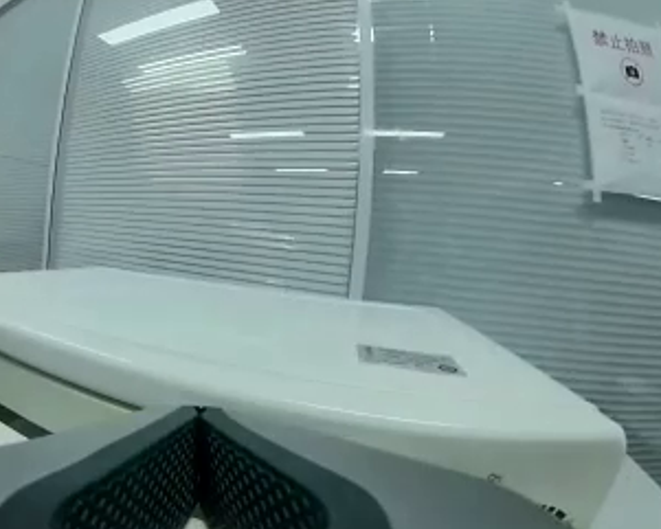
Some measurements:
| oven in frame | yes |
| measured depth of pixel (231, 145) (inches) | 31 |
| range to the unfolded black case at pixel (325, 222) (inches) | unfolded black case not found |
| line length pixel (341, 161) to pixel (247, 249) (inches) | 12 |
